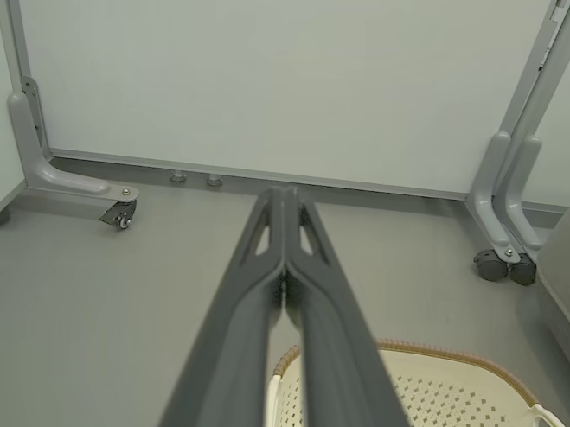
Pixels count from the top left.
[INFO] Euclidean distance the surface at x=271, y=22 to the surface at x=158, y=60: 224 millimeters.
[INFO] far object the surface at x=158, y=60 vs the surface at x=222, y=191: The surface at x=222, y=191.
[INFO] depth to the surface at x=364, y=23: 741 millimeters.
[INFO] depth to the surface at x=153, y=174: 1000 millimeters.
